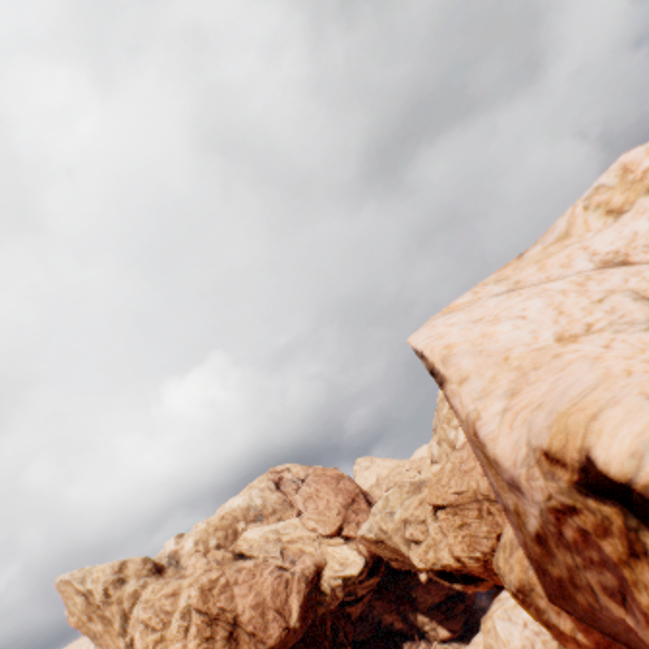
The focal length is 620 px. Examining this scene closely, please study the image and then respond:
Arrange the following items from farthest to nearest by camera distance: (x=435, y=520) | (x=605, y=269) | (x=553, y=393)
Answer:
(x=435, y=520)
(x=605, y=269)
(x=553, y=393)

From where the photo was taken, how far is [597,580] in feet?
28.7

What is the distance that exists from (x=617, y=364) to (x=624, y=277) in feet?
14.5

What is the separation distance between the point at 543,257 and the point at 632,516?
33.9 ft

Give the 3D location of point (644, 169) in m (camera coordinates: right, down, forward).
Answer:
(8.08, -3.78, 16.12)

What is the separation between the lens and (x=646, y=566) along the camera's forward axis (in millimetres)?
7507

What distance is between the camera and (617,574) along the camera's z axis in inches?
326

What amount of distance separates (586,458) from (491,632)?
200 ft

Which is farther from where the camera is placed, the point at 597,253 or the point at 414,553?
the point at 414,553

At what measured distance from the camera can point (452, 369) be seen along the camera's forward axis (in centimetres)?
1204

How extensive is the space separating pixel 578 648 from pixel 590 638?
5.53 ft

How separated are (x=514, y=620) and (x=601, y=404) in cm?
6088

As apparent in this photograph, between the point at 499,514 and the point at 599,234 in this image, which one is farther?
the point at 499,514

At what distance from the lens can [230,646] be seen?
7143 centimetres

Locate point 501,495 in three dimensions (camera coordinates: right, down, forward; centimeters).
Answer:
(324, 316, 1093)

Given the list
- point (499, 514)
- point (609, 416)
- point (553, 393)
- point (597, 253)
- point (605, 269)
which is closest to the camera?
point (609, 416)

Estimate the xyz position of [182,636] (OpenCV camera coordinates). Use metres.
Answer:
(-17.19, 38.28, 71.31)

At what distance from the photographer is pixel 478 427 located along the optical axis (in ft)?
35.3

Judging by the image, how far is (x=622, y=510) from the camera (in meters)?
7.56

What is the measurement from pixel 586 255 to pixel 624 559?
9.27m

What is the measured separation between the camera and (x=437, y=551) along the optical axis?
66.6m

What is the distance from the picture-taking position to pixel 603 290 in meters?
13.1

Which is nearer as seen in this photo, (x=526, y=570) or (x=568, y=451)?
(x=568, y=451)
